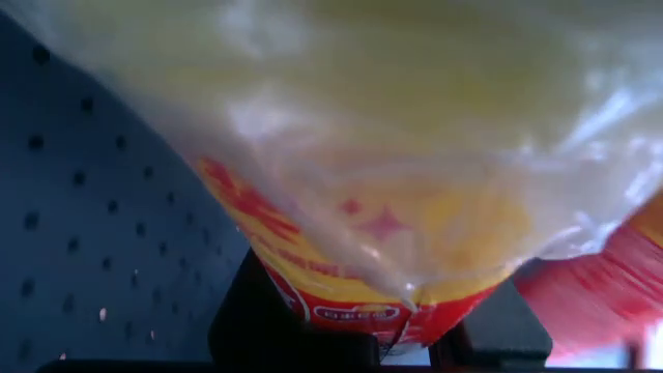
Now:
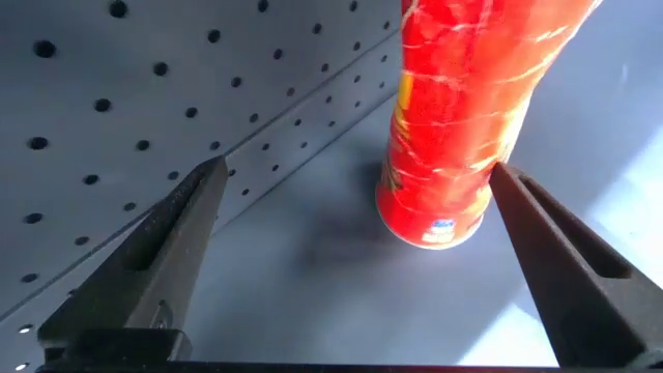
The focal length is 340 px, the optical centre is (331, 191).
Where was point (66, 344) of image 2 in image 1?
on the gripper
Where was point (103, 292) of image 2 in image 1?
on the gripper
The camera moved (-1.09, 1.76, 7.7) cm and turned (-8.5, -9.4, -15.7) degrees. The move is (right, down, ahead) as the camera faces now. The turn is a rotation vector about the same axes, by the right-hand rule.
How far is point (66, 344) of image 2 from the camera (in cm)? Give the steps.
In image 1: it moves with the camera, so can't triangulate
Depth by eye ~ 6.3 cm
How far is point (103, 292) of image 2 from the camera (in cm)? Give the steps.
In image 1: it moves with the camera, so can't triangulate
Depth by eye ~ 7.2 cm
